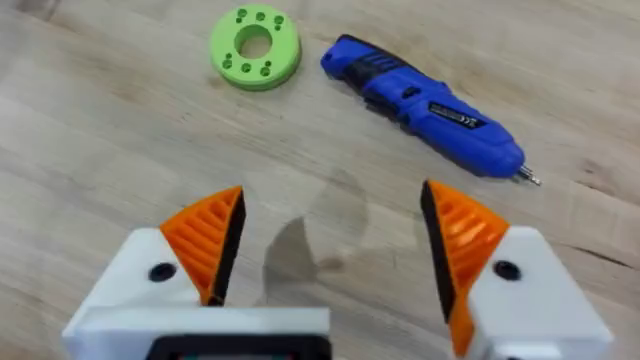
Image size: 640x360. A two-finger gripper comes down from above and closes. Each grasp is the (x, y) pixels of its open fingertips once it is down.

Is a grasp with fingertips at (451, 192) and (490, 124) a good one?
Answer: No

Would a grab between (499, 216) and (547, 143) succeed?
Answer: No

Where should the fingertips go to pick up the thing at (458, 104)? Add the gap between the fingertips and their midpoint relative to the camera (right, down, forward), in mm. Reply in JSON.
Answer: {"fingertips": [[392, 142], [442, 75]], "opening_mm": 85, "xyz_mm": [90, -64, 354]}

